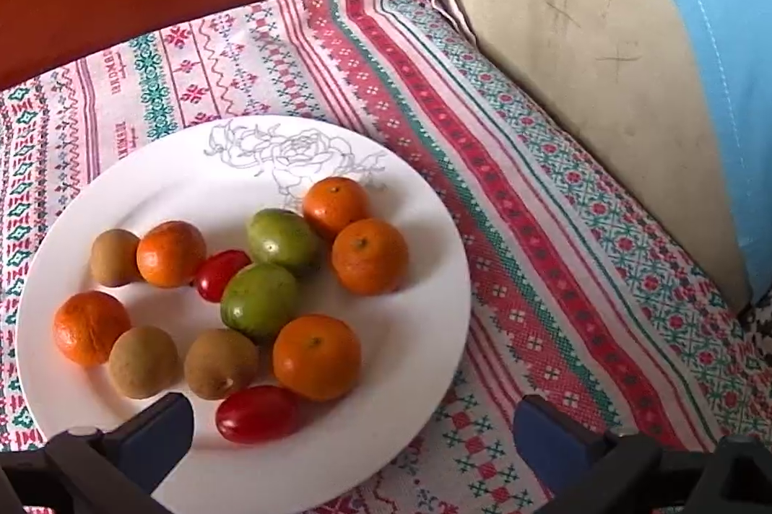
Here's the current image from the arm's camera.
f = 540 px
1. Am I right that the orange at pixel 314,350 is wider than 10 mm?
yes
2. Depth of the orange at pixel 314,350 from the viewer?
192 mm
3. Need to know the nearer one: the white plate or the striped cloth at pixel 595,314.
the striped cloth
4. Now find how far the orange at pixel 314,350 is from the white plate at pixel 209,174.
128 mm
